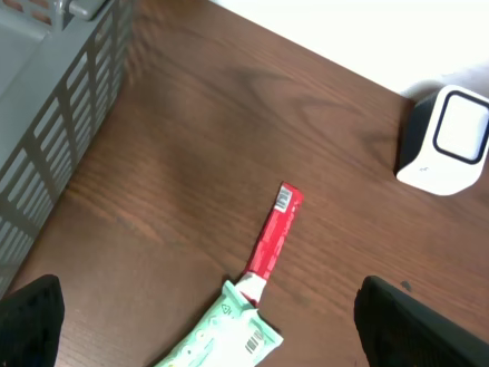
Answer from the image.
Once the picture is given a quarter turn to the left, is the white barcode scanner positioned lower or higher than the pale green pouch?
higher
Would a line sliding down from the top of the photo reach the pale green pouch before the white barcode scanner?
no
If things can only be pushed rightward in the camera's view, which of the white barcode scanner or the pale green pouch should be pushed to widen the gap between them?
the white barcode scanner
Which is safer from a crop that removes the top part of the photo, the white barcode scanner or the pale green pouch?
the pale green pouch
